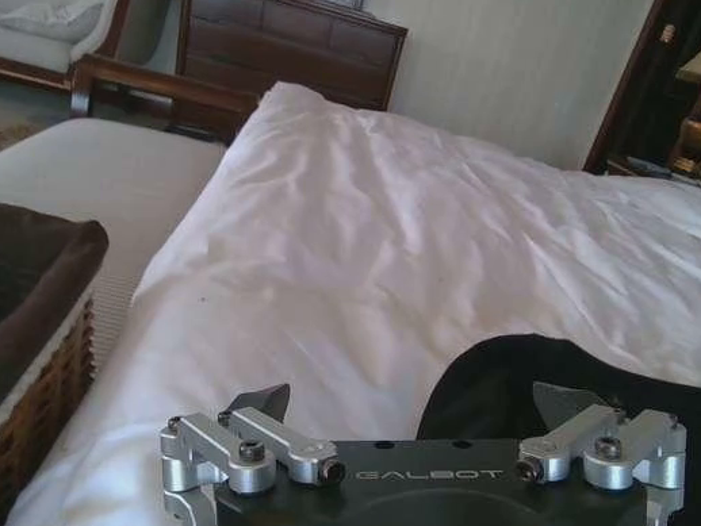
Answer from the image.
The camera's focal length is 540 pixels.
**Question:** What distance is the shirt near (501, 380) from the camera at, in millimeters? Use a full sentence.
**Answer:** The distance between the lens and the shirt near (501, 380) is 402 mm.

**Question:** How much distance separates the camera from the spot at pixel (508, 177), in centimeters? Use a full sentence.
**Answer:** The z-distance from the camera to the spot at pixel (508, 177) is 119.9 cm.

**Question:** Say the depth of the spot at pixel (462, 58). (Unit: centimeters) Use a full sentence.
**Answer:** The z-distance from the camera to the spot at pixel (462, 58) is 332.7 cm.

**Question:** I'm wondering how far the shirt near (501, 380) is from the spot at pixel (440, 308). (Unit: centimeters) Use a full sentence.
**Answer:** The direct distance between the spot at pixel (440, 308) and the shirt near (501, 380) works out to 14.8 cm.

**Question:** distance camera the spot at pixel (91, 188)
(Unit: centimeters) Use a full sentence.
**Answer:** Looking through the camera, the spot at pixel (91, 188) is about 101.6 cm away.

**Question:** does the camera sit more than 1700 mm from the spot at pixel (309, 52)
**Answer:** yes

